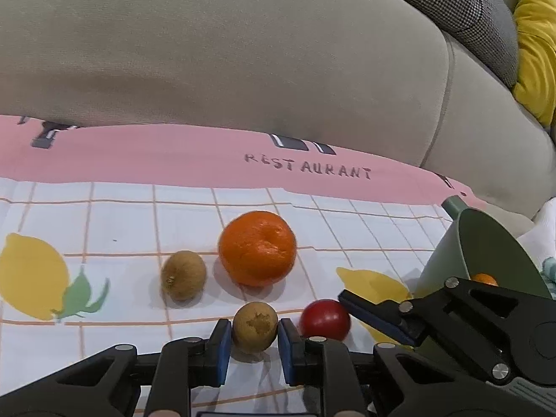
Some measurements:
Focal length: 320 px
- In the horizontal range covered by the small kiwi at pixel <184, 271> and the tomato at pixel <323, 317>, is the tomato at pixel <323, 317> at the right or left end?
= right
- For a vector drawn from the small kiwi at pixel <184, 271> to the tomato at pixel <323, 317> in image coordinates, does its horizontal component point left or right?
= right
